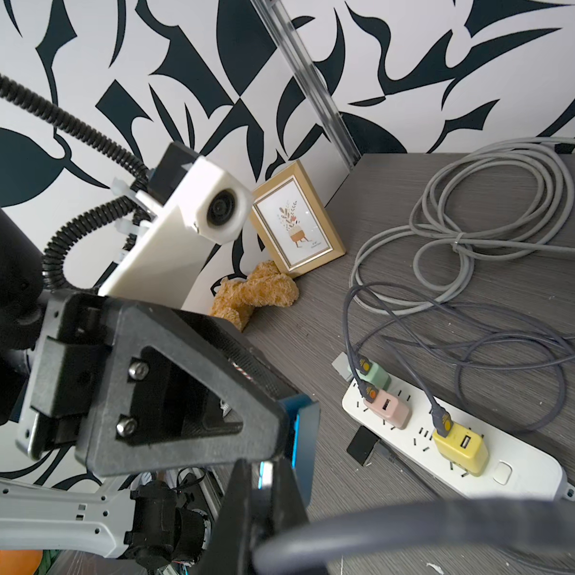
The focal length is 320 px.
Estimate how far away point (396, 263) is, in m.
0.56
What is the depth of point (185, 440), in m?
0.12
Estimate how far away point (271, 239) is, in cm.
66.5
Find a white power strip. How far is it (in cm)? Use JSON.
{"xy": [535, 480], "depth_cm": 29.4}
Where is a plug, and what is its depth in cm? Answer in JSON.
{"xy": [462, 448], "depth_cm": 30.7}
